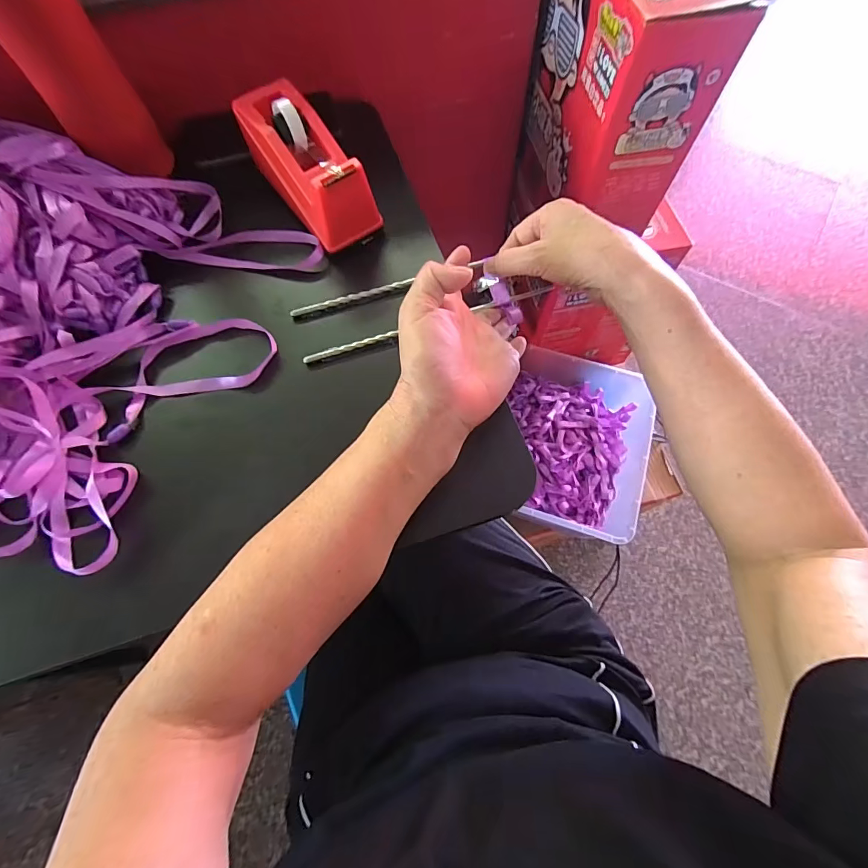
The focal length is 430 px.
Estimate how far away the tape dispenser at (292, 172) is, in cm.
38.6
